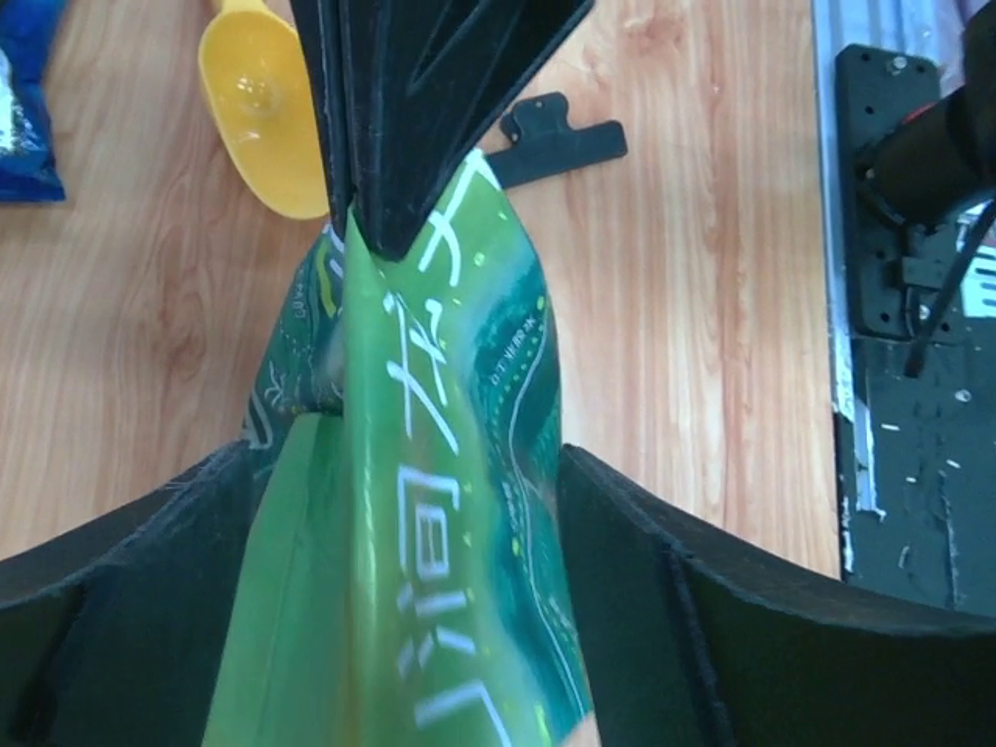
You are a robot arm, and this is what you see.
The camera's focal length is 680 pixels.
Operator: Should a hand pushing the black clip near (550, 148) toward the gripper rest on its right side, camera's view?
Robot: yes
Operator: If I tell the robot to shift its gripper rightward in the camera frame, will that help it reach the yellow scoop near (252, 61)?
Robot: no
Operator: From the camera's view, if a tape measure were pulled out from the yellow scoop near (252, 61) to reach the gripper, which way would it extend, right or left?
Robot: right
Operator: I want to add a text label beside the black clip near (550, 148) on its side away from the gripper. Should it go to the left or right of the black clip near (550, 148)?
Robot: right
